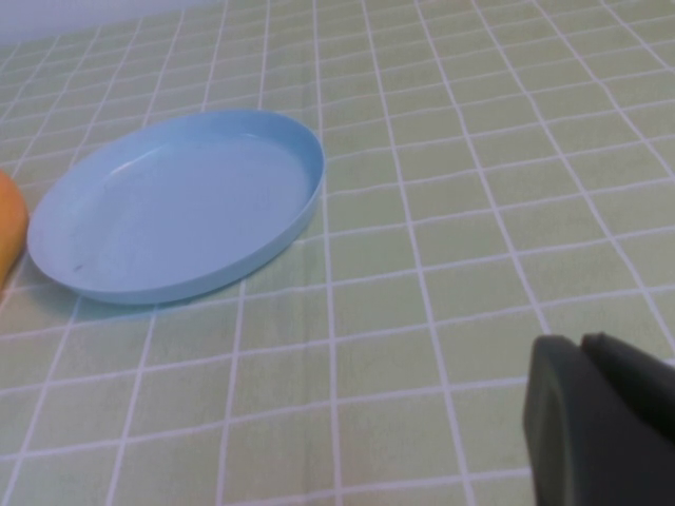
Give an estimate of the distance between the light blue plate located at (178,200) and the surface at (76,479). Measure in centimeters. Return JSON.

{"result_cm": 19.1}

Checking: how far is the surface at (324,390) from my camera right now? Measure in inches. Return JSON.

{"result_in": 11.1}

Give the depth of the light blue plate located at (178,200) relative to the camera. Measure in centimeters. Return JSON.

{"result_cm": 40.7}

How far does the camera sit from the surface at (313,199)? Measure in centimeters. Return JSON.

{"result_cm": 36.4}

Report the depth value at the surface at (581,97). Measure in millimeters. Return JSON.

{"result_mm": 437}

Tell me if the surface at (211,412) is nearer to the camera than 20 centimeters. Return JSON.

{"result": false}

